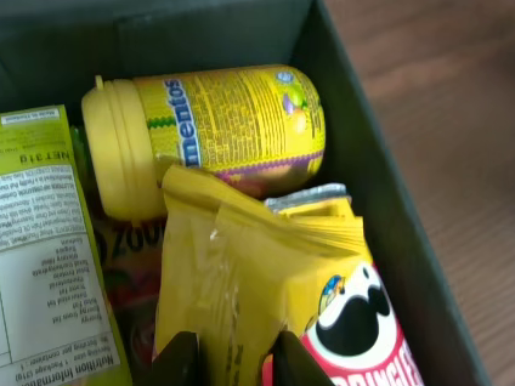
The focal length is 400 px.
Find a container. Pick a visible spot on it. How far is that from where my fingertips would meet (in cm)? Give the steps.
Where the fingertips would meet: at (229, 352), depth ≈ 9.5 cm
Container: at (231, 121), depth ≈ 13.9 cm
Forward = object depth - fingertip depth = 13.9 - 9.5 = 4.4 cm
Right of the fingertips ≈ 0.0 cm
Down from the fingertips ≈ -6.6 cm
Straight-line distance = sqrt(forward^2 + right^2 + down^2) = sqrt(4.4^2 + 0.0^2 + (-6.6)^2) = 7.9 cm
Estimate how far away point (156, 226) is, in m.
0.15
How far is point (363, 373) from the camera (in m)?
0.12
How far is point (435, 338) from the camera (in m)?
0.13
